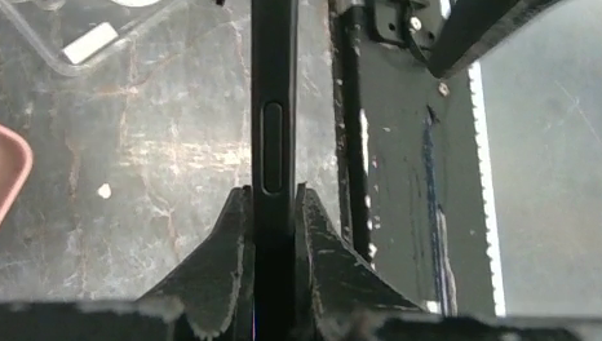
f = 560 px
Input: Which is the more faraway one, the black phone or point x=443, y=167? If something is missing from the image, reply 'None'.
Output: I think point x=443, y=167.
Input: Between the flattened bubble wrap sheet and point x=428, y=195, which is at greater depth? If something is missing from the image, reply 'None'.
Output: None
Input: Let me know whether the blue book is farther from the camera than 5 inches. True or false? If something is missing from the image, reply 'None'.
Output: None
